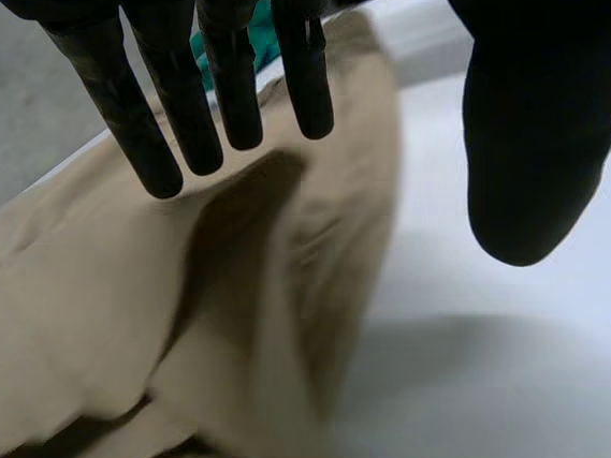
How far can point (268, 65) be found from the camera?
22.56 inches

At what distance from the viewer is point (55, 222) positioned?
29.1 centimetres

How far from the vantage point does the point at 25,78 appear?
0.704 metres

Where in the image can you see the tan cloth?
(87, 298)

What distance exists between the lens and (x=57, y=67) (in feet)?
2.459

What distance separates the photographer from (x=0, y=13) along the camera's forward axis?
2.214 ft

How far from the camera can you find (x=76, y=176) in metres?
0.329

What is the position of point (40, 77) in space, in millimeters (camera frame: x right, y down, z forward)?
(-459, -263, 724)

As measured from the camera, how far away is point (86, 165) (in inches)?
13.38

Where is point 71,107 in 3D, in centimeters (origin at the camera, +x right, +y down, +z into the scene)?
(-42.9, -22.3, 76.6)

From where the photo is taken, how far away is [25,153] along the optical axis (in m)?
0.696
